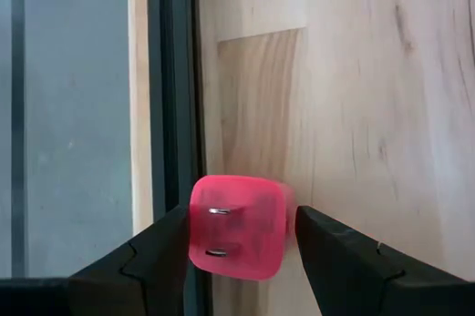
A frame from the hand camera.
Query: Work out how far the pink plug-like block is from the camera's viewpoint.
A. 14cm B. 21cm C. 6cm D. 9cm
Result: D. 9cm
